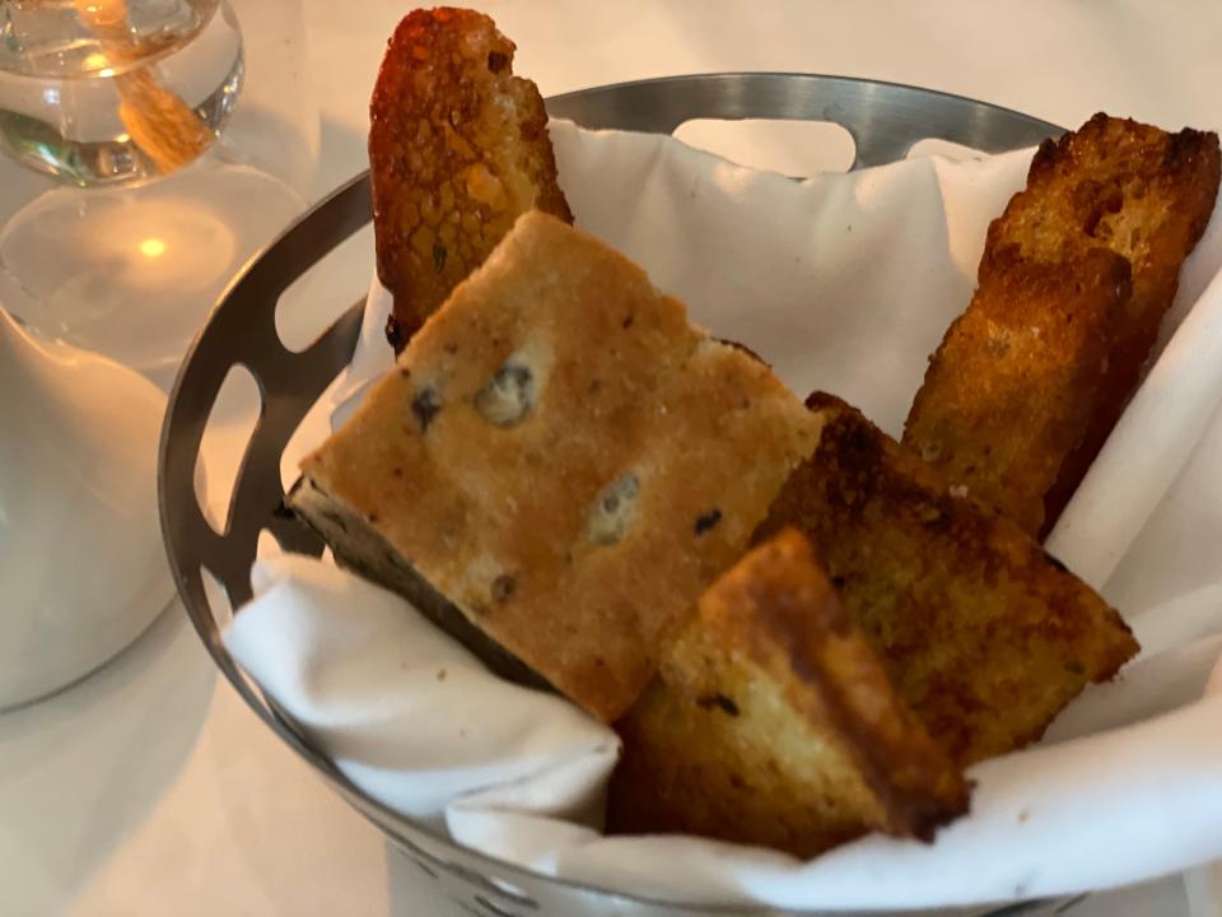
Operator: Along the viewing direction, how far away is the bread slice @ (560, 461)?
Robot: Approximately 26.5 cm.
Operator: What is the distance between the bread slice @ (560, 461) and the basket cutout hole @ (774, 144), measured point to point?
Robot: approx 15.7 cm
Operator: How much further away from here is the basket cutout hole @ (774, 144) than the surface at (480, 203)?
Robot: Estimated 9.2 cm.
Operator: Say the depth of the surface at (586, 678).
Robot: 26.2 cm, roughly.
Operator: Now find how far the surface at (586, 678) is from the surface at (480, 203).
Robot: They're about 9.1 cm apart.
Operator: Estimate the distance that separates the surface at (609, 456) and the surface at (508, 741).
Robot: It's about 4.5 cm.
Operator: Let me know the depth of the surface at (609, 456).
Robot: It's roughly 26.6 cm from the lens.
